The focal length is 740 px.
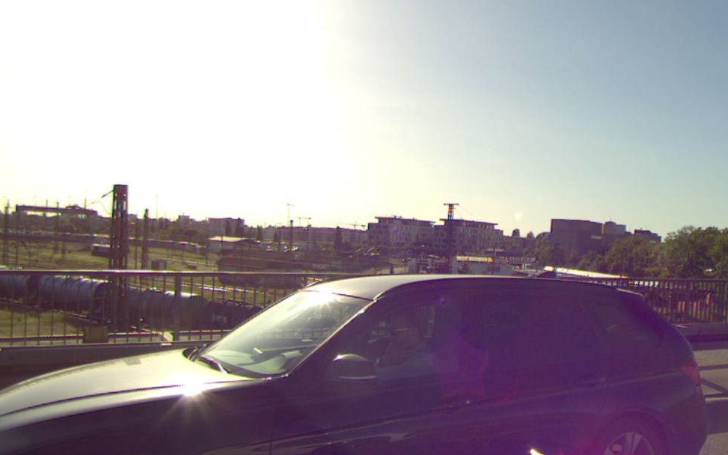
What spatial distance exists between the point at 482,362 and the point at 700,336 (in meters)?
1.80

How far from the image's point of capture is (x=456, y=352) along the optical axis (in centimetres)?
387

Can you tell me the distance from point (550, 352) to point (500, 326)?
0.33 m

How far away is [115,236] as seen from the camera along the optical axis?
25896 millimetres

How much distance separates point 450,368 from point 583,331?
38.6 inches

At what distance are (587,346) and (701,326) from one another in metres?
1.08

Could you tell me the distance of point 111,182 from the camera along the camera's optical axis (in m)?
25.7

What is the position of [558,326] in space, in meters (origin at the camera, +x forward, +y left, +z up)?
(4.50, -1.22, -0.60)

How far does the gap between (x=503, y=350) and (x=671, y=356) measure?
4.78ft

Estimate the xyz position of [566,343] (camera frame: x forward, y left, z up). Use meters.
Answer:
(4.32, -1.23, -0.67)

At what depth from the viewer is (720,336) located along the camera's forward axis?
474 centimetres

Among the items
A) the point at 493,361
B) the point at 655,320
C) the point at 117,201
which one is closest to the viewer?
the point at 493,361

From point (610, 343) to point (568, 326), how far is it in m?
0.29

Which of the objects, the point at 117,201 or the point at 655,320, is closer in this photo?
the point at 655,320

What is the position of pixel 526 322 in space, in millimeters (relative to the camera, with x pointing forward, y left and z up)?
(4497, -1020, -567)

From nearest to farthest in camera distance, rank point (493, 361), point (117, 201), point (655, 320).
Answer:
1. point (493, 361)
2. point (655, 320)
3. point (117, 201)

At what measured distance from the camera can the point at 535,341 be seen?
14.2 ft

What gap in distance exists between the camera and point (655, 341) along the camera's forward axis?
4480mm

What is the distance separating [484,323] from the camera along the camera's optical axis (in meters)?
3.91

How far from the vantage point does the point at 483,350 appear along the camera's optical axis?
3803 millimetres

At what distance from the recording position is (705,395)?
4.53 meters

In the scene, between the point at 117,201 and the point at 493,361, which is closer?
the point at 493,361
